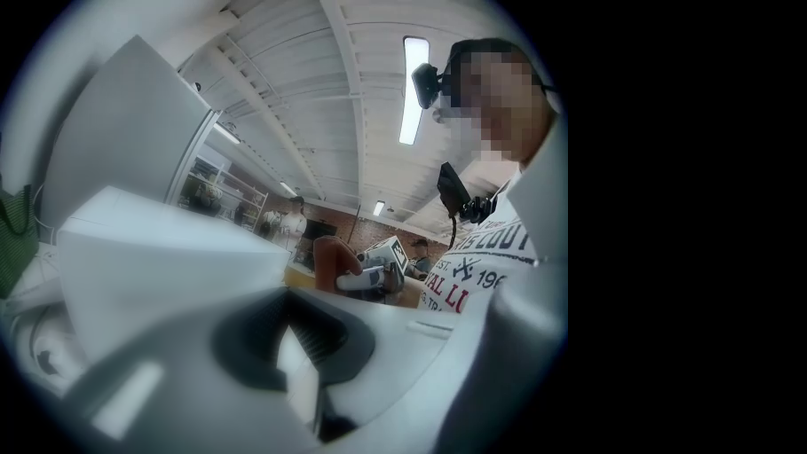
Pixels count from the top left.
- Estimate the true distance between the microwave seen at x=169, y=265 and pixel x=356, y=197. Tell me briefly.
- approx 4.76 m
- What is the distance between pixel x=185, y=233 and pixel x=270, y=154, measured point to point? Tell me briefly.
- Somewhere around 4.03 m.
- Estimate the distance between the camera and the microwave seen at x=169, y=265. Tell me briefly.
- Around 0.13 m.
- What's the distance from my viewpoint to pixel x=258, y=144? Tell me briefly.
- Looks like 3.29 m.
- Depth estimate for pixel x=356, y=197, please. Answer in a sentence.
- I'd estimate 4.06 m.
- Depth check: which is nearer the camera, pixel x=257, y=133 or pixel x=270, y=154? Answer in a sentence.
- I'd say pixel x=257, y=133.
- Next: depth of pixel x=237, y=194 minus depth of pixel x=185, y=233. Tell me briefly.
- By about 3.73 m.
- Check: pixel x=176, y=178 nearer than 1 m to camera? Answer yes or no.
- yes
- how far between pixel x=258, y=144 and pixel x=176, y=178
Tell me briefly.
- Looks like 3.43 m.
